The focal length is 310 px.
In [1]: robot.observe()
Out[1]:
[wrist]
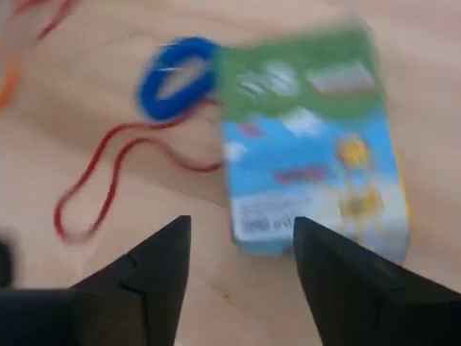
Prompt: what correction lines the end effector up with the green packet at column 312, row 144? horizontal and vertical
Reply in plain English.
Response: Depth aside, aligning with the green packet at column 312, row 144 needs a move of 3.1cm right and 2.0cm up.

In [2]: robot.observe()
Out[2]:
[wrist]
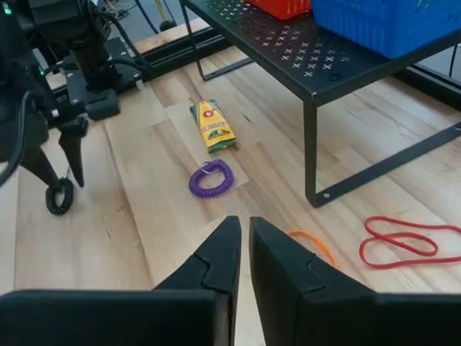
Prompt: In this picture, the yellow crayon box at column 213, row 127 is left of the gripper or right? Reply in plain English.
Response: The yellow crayon box at column 213, row 127 lies to the gripper's left.

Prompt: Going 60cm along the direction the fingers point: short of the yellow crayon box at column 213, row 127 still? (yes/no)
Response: No.

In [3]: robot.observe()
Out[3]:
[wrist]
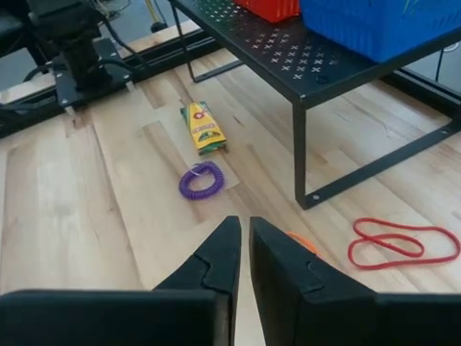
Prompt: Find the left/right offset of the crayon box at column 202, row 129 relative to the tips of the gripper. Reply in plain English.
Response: Taken left-right from the claw, the crayon box at column 202, row 129 is located 3.3cm left.

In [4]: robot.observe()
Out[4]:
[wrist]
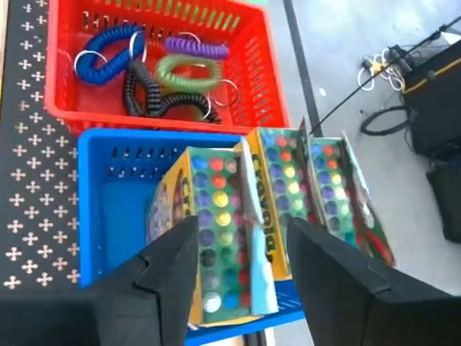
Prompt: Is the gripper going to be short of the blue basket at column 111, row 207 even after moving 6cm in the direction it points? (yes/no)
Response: Yes.

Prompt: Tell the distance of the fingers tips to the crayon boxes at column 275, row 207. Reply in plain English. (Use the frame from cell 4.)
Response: The distance separating the crayon boxes at column 275, row 207 from the fingertips is 3.7cm.

